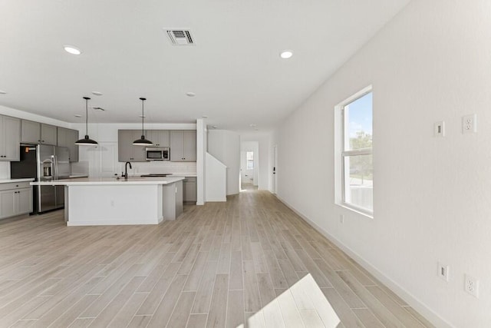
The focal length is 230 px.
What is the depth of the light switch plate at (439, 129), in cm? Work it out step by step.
Endpoints: (439, 121), (439, 136)
Real size ≈ 11.1 cm
Size in pixels = 136 - 121 = 15 px
Distance from the camera = focal length · real size / size in pixels = 230 · 11.1 / 15 = 170.2 cm
